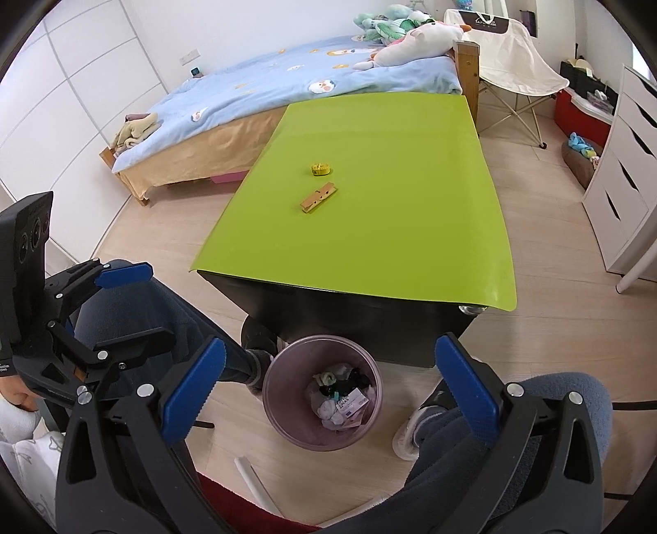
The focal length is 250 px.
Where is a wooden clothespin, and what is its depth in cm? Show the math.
Location: (318, 197)
Opposite edges: (301, 210), (334, 184)
Size in the image = sqrt((334 - 301)^2 + (210 - 184)^2) = 42 px
Physical size ≈ 6.2 cm
Distance from the camera = focal length * physical size / size in the image = 250 * 6.2 / 42 = 36.9 cm
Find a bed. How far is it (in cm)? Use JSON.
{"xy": [255, 95], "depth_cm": 69.5}
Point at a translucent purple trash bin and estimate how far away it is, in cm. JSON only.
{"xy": [272, 404], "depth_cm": 40.2}
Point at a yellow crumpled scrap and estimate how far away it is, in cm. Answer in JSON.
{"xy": [320, 168], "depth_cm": 39.2}
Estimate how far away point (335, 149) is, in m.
0.435
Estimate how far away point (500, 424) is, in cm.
5.4
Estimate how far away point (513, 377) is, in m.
0.459
